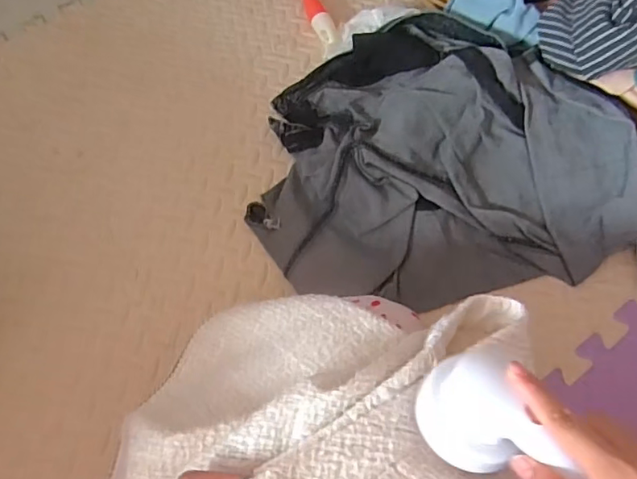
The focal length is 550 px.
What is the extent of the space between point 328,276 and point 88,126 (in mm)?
413

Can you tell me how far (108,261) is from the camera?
2.211 ft

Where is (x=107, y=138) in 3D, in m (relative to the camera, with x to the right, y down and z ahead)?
(-0.295, -0.142, 0.758)

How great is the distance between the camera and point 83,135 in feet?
2.501

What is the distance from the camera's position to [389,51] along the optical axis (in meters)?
0.778

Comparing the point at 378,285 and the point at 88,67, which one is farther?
the point at 88,67

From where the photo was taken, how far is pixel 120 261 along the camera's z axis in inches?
26.51

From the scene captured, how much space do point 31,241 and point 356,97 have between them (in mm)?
461

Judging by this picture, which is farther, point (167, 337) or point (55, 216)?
point (55, 216)

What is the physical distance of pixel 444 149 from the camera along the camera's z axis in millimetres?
674

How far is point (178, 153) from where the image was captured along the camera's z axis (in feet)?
2.435

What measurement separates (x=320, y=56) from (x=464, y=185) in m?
0.314

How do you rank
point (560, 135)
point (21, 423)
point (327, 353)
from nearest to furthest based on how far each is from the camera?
point (327, 353) < point (21, 423) < point (560, 135)

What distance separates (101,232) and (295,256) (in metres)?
0.249

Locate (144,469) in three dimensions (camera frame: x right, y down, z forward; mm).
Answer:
(-127, 167, 408)

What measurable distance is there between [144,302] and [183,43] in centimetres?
41.8

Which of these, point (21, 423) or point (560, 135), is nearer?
point (21, 423)

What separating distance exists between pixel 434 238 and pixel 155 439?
1.256ft

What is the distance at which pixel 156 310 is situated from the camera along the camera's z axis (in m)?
0.646

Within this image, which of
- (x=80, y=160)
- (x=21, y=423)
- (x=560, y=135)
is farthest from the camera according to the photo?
(x=80, y=160)

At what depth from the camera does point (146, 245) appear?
68.1cm

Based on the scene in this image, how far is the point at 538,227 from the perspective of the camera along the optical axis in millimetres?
654

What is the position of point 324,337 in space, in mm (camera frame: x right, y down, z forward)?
(5, 83, 471)
